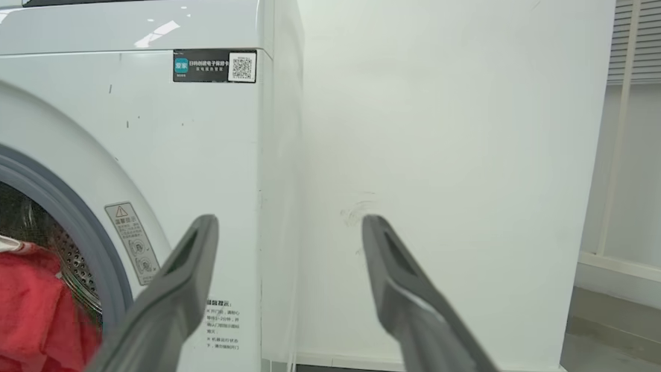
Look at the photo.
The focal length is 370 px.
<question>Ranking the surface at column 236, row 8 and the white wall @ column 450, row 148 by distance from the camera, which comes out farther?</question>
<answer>white wall @ column 450, row 148</answer>
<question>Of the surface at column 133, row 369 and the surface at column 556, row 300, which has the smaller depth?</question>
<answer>surface at column 133, row 369</answer>
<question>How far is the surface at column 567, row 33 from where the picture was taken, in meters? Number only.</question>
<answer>0.888</answer>
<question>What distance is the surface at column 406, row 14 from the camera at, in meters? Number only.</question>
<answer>0.883</answer>
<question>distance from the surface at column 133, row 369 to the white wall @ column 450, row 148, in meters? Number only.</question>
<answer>0.926</answer>
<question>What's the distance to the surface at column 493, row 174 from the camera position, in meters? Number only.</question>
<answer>0.930</answer>
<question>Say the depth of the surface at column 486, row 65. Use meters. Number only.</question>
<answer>0.898</answer>
